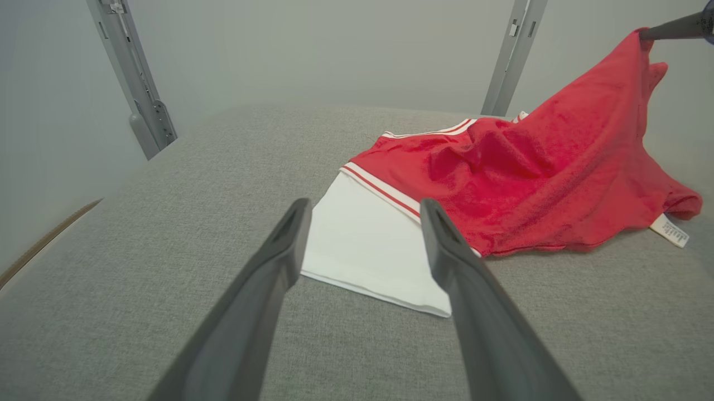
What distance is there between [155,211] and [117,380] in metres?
0.15

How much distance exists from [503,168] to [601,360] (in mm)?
159

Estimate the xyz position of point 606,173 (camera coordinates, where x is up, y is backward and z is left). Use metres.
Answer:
(0.017, -0.240, -0.228)

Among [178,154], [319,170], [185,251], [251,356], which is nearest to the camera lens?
[251,356]

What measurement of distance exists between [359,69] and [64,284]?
0.71 m

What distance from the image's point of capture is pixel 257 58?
2.401 ft

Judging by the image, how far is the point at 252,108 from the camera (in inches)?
18.83

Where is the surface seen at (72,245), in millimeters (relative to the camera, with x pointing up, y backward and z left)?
(-49, -232, 256)

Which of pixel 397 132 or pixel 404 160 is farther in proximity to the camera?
pixel 397 132

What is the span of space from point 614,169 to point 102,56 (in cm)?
94.4

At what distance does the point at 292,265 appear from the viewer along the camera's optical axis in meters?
0.08

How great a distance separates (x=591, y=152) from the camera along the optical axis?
237 mm

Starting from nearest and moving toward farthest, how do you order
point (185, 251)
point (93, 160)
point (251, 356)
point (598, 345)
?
1. point (251, 356)
2. point (598, 345)
3. point (185, 251)
4. point (93, 160)

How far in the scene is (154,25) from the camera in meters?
0.69

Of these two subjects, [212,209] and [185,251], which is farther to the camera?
[212,209]

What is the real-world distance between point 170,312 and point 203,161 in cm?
19.5

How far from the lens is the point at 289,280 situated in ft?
0.27

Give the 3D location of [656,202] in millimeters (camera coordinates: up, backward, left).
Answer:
(-11, -252, -293)

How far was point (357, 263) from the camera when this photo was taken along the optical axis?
8.43 inches

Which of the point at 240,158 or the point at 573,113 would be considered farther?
the point at 240,158

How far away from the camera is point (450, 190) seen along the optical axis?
0.25m

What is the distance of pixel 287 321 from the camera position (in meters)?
0.18

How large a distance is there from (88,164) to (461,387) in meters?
0.79
